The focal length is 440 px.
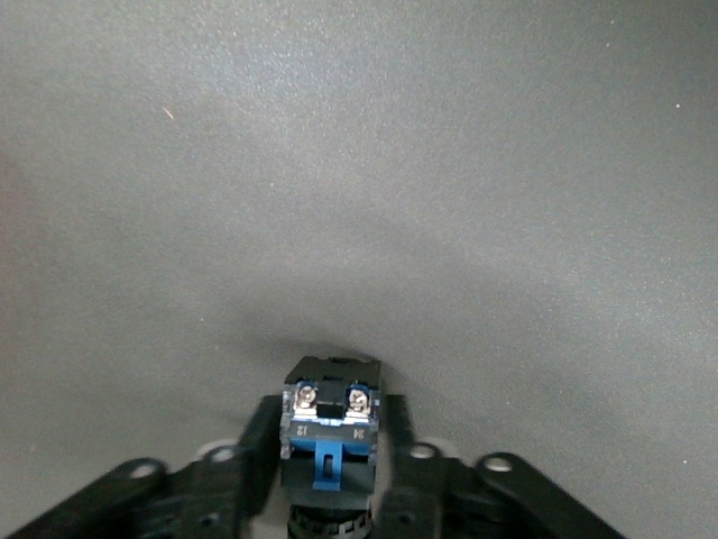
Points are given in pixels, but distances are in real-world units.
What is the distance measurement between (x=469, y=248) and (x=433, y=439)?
0.073 meters

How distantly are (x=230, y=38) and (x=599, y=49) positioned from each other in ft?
0.399

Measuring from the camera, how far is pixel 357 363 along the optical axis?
0.481 feet

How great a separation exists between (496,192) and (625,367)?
0.259ft

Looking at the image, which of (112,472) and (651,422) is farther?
(651,422)

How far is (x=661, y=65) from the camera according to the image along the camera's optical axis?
140mm

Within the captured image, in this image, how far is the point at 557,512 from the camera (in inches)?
3.59

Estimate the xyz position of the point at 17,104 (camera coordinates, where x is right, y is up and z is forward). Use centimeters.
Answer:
(-12.1, 6.0, 15.2)

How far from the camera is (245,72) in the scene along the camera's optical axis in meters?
0.146

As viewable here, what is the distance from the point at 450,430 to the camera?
162mm

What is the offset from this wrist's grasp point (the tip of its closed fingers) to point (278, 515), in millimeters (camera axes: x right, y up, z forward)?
(-23, -34, 7)

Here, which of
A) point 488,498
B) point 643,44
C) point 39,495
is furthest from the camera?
point 39,495

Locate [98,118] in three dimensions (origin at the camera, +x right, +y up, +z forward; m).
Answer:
(-0.093, 0.055, 0.151)

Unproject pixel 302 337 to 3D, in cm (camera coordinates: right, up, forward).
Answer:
(-2.2, -2.3, 16.0)

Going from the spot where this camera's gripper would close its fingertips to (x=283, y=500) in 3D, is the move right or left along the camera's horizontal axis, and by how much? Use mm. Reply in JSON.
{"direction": "left", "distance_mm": 21}

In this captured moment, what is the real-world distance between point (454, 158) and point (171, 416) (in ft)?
0.468

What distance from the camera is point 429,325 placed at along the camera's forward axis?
156mm

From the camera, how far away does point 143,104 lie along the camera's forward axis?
0.491 ft

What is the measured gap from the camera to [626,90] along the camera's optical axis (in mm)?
141

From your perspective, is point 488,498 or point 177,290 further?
point 177,290

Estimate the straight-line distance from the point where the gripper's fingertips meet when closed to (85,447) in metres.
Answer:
0.100

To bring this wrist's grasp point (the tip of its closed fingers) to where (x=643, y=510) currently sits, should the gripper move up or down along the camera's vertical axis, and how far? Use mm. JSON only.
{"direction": "down", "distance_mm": 27}

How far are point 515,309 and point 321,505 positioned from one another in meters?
0.091

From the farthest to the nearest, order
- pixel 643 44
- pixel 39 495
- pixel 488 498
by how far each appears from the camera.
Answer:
pixel 39 495, pixel 643 44, pixel 488 498

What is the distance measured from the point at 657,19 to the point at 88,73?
7.47 inches

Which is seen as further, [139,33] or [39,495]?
[39,495]

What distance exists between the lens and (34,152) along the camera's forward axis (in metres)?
0.154
